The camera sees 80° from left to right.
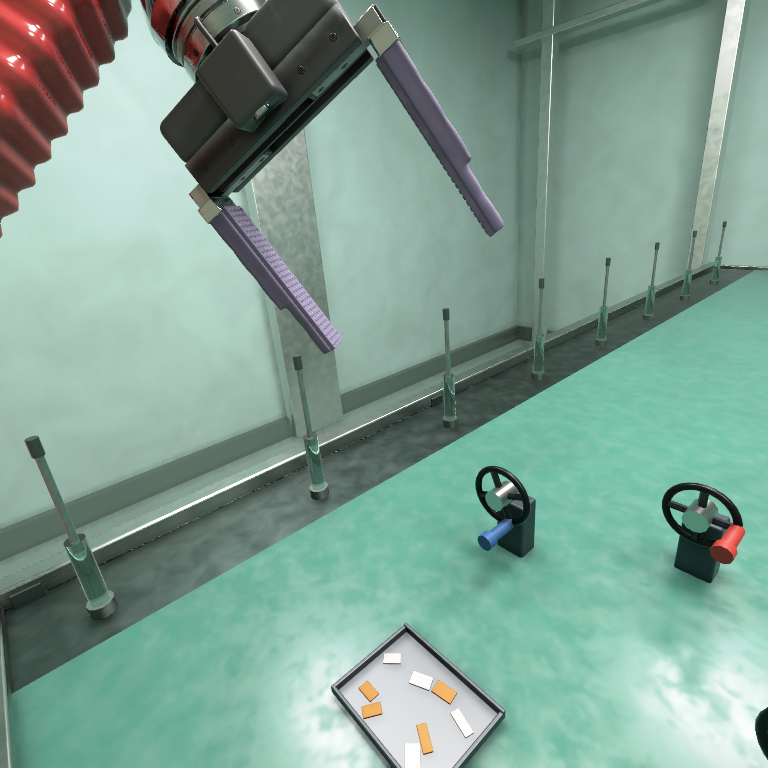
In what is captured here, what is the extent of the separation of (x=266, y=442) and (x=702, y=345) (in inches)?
97.54

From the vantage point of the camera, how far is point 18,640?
77.5 cm

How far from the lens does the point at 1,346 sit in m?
2.119

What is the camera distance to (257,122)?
26.9 cm

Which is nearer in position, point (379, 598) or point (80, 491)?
point (379, 598)

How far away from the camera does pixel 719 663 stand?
2.072 ft

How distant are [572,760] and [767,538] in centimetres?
57.9

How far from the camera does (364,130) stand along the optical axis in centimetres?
309.9

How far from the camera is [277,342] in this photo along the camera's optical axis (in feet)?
9.655

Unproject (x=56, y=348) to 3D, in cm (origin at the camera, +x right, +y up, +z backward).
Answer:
(-160.7, 17.4, -225.7)

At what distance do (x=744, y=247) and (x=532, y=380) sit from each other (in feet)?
8.859

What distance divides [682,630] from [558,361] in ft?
3.893

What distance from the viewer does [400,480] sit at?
43.60 inches

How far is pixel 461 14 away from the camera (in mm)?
3407

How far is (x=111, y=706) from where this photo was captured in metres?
0.652

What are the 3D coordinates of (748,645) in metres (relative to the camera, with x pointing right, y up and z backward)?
(0.516, -0.370, -0.651)

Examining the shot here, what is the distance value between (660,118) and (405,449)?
11.591 feet

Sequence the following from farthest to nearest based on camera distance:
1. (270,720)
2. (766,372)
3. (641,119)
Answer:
1. (641,119)
2. (766,372)
3. (270,720)

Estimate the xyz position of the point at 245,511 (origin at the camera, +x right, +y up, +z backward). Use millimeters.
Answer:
(-317, -292, -1053)

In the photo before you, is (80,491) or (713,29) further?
(713,29)

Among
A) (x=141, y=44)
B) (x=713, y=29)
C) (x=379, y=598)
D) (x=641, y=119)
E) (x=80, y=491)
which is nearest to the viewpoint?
(x=379, y=598)

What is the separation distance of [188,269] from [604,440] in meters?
2.301

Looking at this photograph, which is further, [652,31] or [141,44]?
[652,31]
